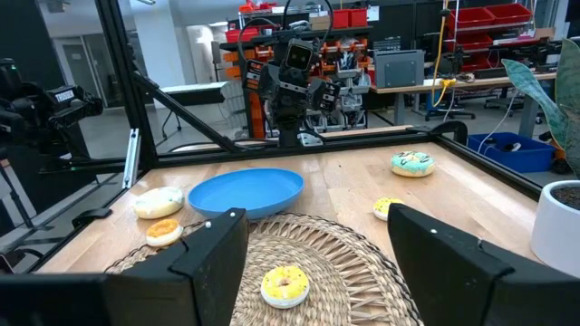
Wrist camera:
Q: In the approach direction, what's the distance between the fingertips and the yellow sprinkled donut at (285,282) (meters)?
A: Looks like 0.136 meters.
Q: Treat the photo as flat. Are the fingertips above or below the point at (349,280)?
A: In the photo, the fingertips are above the point at (349,280).
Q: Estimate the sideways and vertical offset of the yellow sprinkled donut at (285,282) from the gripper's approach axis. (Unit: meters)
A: Move the gripper 0.018 meters to the left and 0.154 meters down.
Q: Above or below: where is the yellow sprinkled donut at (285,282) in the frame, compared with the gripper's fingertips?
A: In the frame, the yellow sprinkled donut at (285,282) is below the gripper's fingertips.
